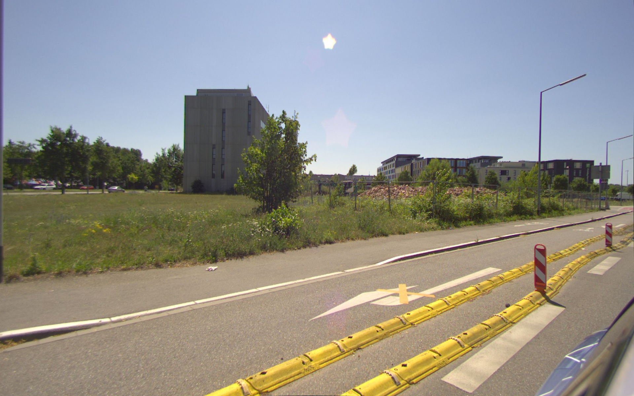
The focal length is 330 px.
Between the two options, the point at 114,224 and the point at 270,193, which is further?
the point at 270,193

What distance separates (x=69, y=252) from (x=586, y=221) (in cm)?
2604

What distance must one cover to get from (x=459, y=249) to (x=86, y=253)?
886 cm

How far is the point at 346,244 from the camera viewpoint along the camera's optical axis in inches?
356

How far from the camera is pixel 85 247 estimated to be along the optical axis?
7.04m

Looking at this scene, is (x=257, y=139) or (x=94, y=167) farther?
(x=94, y=167)

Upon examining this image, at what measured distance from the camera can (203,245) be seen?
7.16 metres

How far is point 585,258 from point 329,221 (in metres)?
8.17

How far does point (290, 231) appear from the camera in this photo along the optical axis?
894 centimetres

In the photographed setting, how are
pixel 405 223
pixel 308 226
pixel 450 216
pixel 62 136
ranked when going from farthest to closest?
pixel 62 136 → pixel 450 216 → pixel 405 223 → pixel 308 226

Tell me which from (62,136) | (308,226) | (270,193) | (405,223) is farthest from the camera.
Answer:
(62,136)

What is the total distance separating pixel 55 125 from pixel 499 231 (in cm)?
6339

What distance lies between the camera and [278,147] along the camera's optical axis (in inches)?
700

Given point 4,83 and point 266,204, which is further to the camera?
point 266,204

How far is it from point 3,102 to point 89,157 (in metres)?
58.6

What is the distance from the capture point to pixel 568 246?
9932 mm

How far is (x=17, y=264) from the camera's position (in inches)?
220

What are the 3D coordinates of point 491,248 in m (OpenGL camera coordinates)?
(4.99, -1.47, -9.15)

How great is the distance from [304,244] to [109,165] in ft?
211

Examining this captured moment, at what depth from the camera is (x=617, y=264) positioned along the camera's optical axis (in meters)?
7.19

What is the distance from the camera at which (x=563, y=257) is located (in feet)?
26.5

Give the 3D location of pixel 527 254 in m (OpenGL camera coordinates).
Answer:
(5.57, -1.50, -8.52)

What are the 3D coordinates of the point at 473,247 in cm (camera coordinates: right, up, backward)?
(468, -149, -955)
